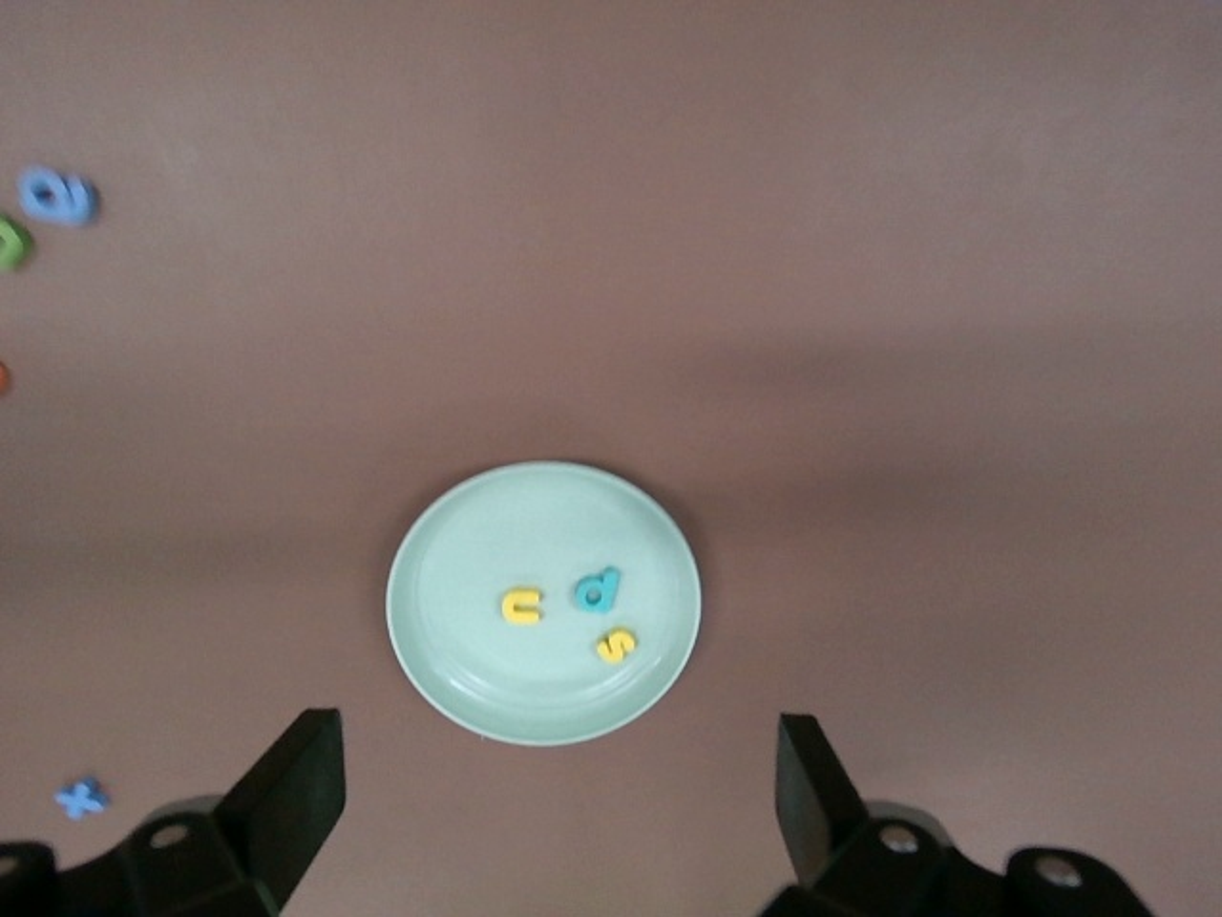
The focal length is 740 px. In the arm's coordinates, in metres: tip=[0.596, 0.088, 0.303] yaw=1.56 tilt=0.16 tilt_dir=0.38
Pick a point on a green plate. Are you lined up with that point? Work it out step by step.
Green plate: at (545, 583)
Spot straight below the gripper: (561, 427)
Offset right in the picture ≈ -0.014 m
Offset up in the picture ≈ -0.103 m
Picture right, in the arm's axes = (cos(yaw), sin(yaw)) = (cos(1.56), sin(1.56)) = (0.011, 1.000)
Picture up, in the arm's axes = (-sin(yaw), cos(yaw)) = (-1.000, 0.011)
Move = offset right * picture right + offset up * picture up = -0.014 * (0.011, 1.000) + (-0.103) * (-1.000, 0.011) = (0.103, -0.015) m
New position = tip + move = (0.596, 0.088) + (0.103, -0.015) = (0.699, 0.073) m
Length of the move = sqrt(0.103^2 + (-0.015)^2) = 0.104 m
Lined up (within 0.02 m)? 0.104 >= 0.02, so no
